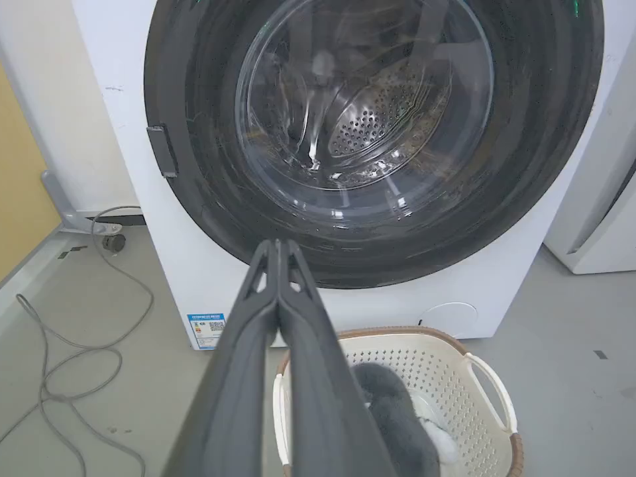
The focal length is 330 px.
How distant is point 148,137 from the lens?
34.1 centimetres

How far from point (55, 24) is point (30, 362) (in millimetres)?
814

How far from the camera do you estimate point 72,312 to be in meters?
0.771

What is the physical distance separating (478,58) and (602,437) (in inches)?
24.81

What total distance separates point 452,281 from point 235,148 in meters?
0.414

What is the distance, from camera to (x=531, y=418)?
58.5 centimetres

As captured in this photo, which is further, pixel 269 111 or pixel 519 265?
pixel 519 265

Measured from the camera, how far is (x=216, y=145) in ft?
1.270

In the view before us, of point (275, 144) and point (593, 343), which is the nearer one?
point (275, 144)

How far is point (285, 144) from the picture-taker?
0.441 m

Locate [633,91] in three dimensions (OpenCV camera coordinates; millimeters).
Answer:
(604, -282, 637)

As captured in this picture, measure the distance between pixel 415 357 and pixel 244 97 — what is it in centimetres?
49.0

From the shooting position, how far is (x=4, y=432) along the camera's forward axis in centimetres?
53.4

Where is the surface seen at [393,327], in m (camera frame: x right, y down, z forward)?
(0.121, 0.147, 0.550)

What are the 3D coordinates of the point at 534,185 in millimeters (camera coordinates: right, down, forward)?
(263, -65, 418)

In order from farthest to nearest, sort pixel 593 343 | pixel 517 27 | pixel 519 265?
pixel 593 343, pixel 519 265, pixel 517 27

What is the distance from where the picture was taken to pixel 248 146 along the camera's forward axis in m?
0.421

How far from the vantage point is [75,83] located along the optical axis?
786 mm

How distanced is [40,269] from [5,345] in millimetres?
278

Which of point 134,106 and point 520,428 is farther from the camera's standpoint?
point 520,428

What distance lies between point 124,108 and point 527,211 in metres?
0.513

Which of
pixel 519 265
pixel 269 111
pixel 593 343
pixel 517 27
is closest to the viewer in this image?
pixel 517 27

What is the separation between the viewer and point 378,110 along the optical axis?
0.434 m
